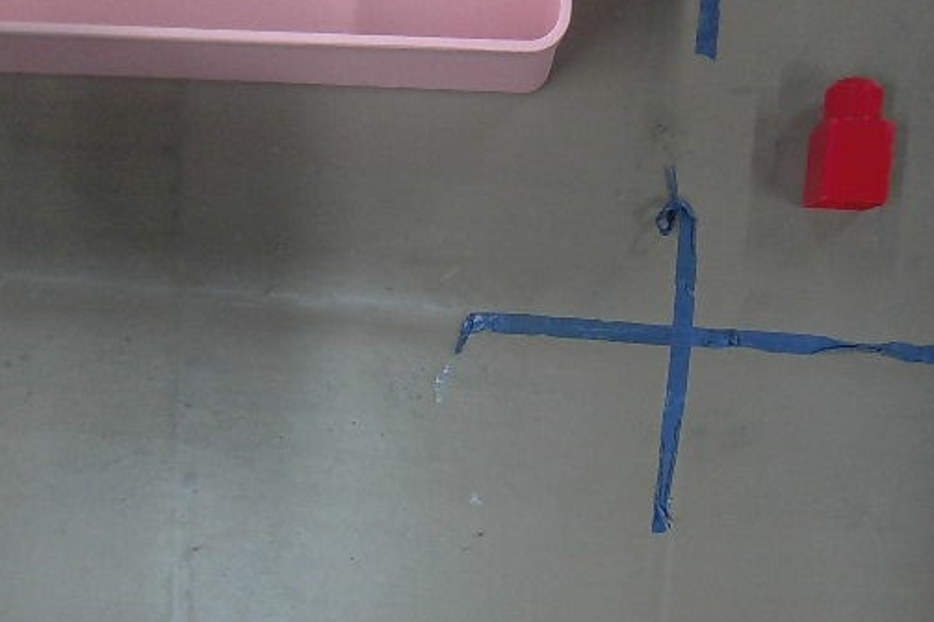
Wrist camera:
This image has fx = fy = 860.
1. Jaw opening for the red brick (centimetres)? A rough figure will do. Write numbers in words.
Four centimetres.
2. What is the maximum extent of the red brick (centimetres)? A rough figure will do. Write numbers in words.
Six centimetres.
